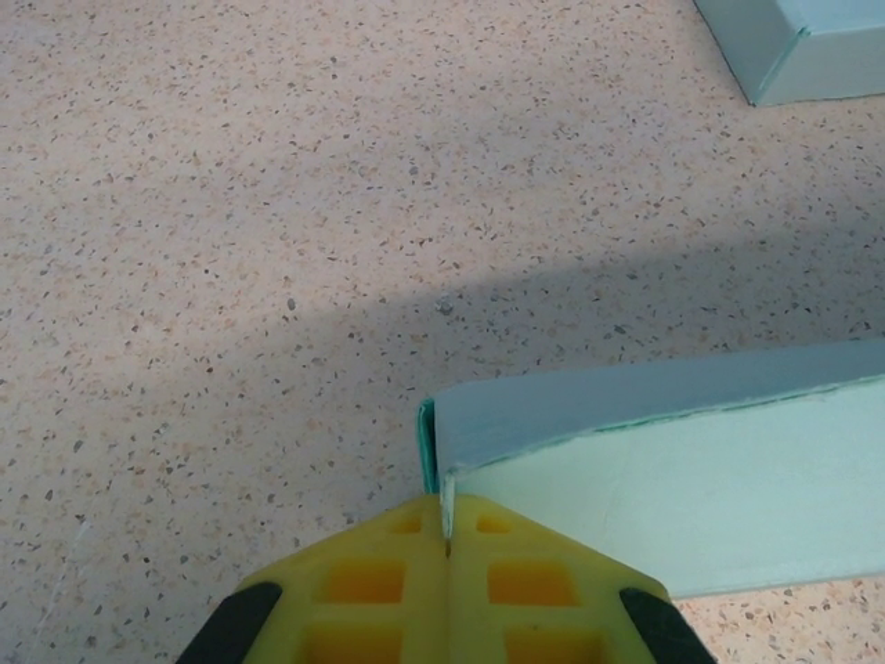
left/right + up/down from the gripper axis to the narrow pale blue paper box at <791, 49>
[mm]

right 152, up 77

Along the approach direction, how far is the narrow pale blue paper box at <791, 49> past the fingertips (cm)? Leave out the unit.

20.6

